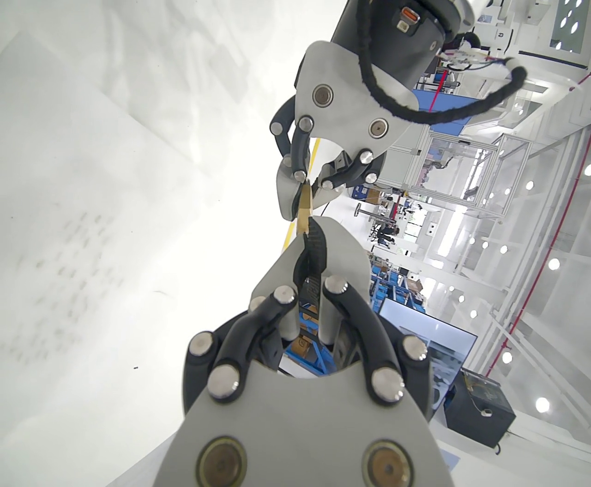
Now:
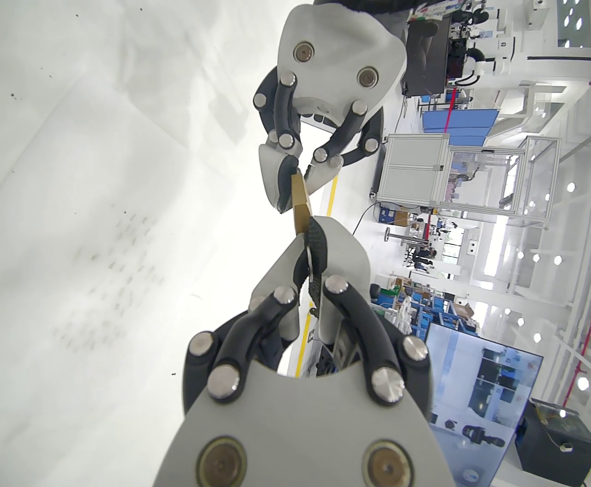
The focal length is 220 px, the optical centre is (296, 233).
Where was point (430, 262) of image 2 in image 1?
[392, 239]
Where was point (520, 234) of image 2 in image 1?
[475, 222]
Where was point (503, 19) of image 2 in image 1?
[506, 9]
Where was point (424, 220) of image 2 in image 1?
[393, 199]
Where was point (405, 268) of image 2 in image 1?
[369, 242]
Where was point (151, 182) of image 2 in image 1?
[105, 174]
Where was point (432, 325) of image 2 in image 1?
[386, 300]
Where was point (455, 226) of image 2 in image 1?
[420, 208]
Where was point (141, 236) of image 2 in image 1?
[95, 237]
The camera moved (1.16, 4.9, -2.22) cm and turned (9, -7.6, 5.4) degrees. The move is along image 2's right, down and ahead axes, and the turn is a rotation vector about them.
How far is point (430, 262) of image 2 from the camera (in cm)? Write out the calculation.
Match in image 1: (392, 239)
Lens distortion: small
Corrected for the turn = (392, 239) rotated by (-9, 7.6, -5.4) degrees = (433, 264)
Shift in x = 433 - 430 = 3 px, too small to triangulate
Estimated depth ~ 644.0 cm
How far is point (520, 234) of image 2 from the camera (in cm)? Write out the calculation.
Match in image 1: (475, 222)
Lens distortion: too large to triangulate
Estimated depth ~ 547.7 cm
